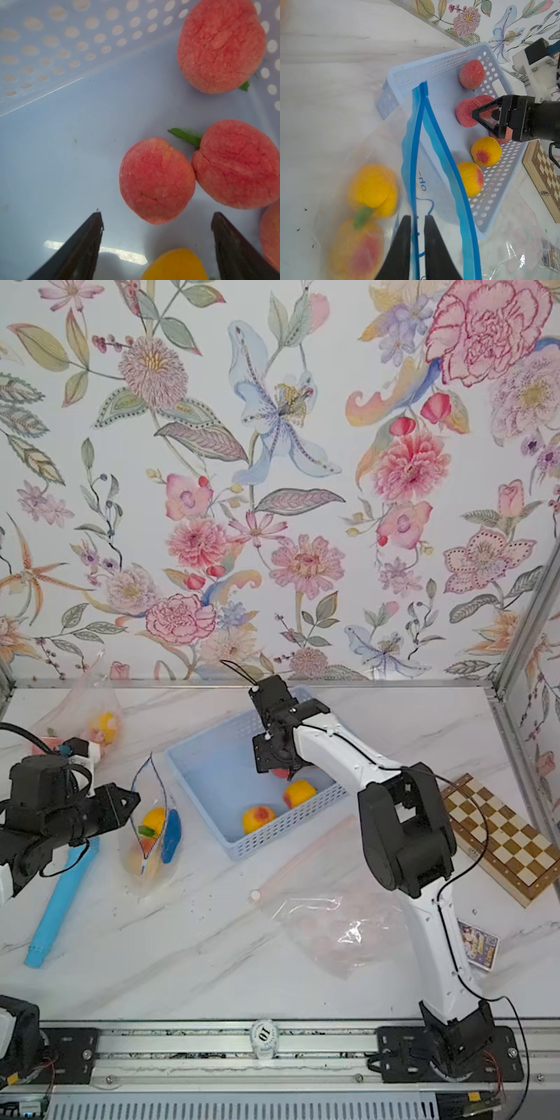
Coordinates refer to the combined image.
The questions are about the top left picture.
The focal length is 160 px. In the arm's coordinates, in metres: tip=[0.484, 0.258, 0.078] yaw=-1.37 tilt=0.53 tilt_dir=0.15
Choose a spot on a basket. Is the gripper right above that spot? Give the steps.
Basket: at (10, 49)
Spot straight below the gripper: (156, 219)
Offset right in the picture: about -0.086 m
Offset up in the picture: about 0.096 m
Picture right, in the arm's axes = (cos(yaw), sin(yaw)) = (cos(-1.37), sin(-1.37)) = (0.199, -0.980)
Picture up, in the arm's axes = (-sin(yaw), cos(yaw)) = (0.980, 0.199)
Move = offset right * picture right + offset up * picture up = -0.086 * (0.199, -0.980) + 0.096 * (0.980, 0.199) = (0.077, 0.103) m
Target = tip + move = (0.484, 0.258) + (0.077, 0.103) = (0.561, 0.361) m
Length of the move = sqrt(0.077^2 + 0.103^2) = 0.129 m
Lined up (within 0.02 m)? 0.129 >= 0.02, so no
